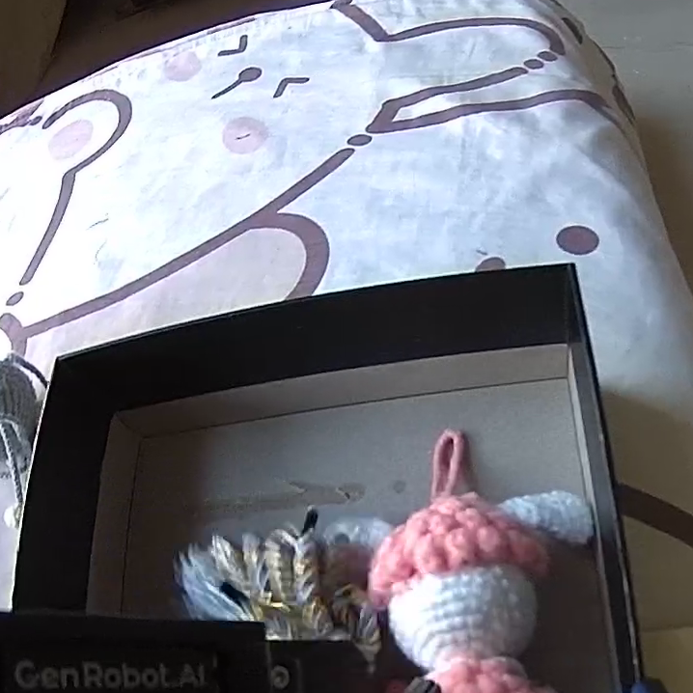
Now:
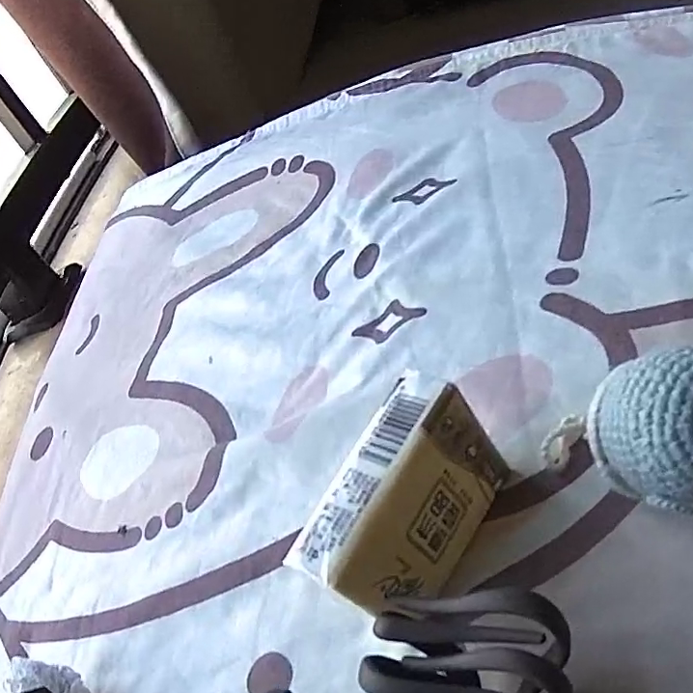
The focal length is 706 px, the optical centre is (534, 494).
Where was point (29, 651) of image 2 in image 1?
out of view
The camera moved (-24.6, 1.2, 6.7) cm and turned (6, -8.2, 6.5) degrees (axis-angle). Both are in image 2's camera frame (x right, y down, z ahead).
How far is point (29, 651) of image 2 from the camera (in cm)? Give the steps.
In image 1: out of view, so can't triangulate
Depth by eye ≈ 29.5 cm
